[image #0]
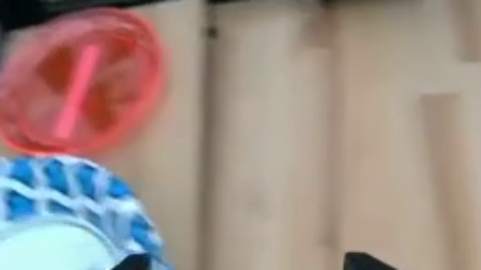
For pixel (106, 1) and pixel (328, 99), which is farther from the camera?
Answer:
pixel (106, 1)
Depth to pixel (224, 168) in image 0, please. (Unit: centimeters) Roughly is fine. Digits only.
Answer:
47
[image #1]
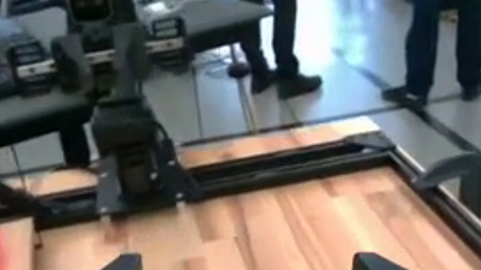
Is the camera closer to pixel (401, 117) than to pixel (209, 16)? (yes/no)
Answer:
no
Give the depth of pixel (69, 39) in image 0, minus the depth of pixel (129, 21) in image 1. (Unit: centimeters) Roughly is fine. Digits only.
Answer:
-10
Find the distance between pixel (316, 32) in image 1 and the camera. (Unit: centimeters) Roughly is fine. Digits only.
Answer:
453
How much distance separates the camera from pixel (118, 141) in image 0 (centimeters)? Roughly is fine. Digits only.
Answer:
45
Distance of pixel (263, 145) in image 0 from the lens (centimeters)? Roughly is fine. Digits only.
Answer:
47
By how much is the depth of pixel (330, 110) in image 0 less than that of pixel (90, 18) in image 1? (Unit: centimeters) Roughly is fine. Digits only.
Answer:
11
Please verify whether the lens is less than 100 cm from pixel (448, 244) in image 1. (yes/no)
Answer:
yes
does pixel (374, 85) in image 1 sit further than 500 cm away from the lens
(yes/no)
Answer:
no
